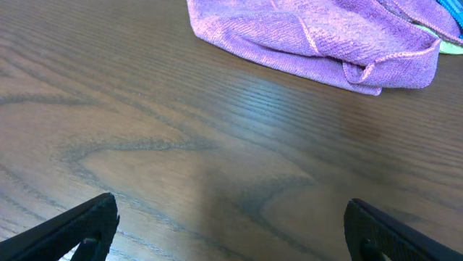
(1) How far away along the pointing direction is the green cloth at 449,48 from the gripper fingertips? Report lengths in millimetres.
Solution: ~180 mm
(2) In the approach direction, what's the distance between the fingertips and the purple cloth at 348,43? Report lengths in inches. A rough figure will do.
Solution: ~5 in
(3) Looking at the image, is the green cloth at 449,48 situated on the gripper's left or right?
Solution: right
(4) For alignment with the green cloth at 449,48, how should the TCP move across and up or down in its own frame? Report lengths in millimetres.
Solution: 223 mm to the right / 48 mm up
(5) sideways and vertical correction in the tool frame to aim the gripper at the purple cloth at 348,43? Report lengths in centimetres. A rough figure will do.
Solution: 10 cm to the right / 6 cm up
